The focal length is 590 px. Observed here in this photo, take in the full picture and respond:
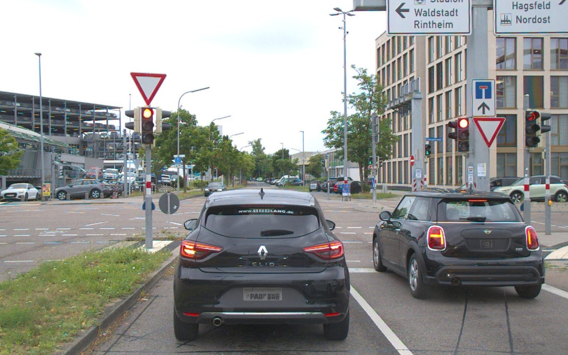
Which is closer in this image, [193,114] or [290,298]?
[290,298]

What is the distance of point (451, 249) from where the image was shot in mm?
7650

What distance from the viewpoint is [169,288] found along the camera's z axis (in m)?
8.53

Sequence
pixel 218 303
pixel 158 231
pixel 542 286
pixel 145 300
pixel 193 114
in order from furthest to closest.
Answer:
pixel 193 114 → pixel 158 231 → pixel 542 286 → pixel 145 300 → pixel 218 303

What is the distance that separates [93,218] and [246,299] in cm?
2053

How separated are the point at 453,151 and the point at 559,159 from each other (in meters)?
11.0

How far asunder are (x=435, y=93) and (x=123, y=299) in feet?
221

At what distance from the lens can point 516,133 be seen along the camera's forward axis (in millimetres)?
57463

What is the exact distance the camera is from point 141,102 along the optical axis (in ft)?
50.9

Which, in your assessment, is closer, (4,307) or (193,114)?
(4,307)

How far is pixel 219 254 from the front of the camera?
5.29 metres

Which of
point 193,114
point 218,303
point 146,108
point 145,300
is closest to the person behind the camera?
point 218,303

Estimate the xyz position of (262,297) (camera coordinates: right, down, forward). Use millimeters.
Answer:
(-191, 1010, 5210)

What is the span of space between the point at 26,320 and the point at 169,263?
4.70 m

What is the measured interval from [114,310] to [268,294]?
217 cm

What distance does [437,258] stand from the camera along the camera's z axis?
779cm

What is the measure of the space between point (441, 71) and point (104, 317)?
218 ft

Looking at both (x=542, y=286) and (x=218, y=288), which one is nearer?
(x=218, y=288)

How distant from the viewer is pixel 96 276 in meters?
8.30

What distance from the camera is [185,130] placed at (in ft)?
179

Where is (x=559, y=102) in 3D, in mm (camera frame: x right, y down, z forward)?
(26820, -6997, 58345)

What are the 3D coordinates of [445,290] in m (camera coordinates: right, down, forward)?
(2.26, 1.51, 8.36)

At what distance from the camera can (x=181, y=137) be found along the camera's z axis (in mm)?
54491
